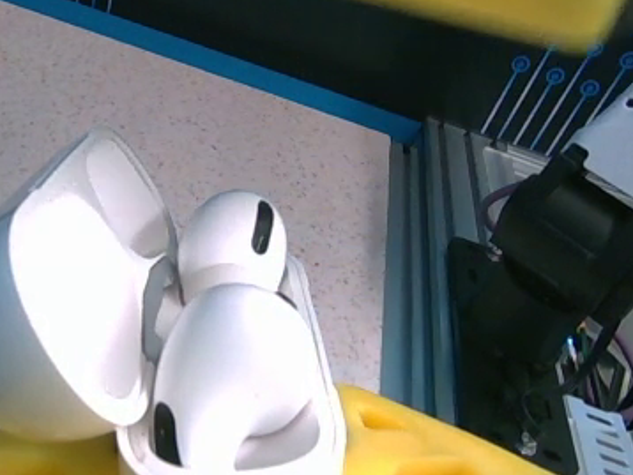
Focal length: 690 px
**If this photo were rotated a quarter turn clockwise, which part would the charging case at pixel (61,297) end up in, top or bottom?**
Top

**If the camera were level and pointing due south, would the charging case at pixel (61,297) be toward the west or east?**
East

